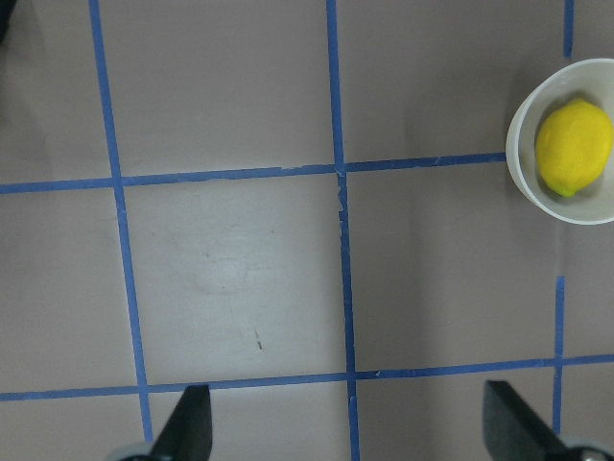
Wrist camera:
**Question:** Along the approach axis only, how far from the fingertips to the lemon? Use inches.
**Answer:** 10.8

**Question:** Looking at this frame, how far are the fingertips from the bowl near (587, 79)? Use inches.
**Answer:** 16.7

**Question:** sideways and vertical correction to aim the gripper at the lemon? Use inches.
**Answer:** right: 9.2 and up: 4.6

